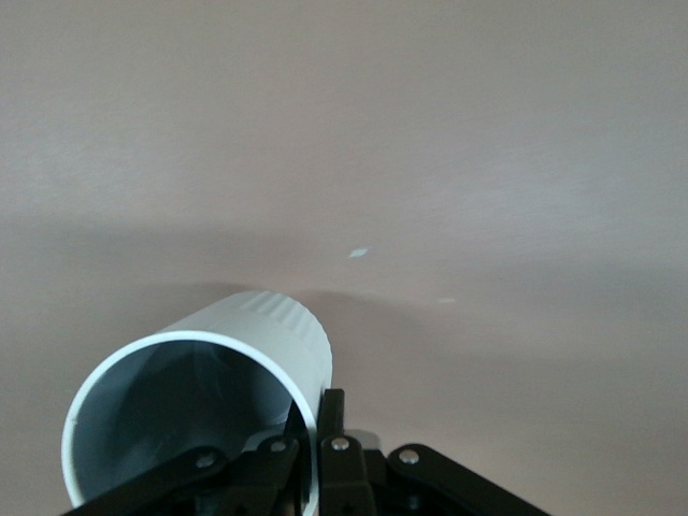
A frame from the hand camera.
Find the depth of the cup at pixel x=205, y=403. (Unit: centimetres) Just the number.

21

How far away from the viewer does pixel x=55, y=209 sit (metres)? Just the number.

0.25

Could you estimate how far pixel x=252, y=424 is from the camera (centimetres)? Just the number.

23

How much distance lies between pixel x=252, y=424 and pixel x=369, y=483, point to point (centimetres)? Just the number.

15

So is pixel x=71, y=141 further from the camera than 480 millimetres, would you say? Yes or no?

No.

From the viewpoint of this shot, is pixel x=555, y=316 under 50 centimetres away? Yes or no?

Yes.

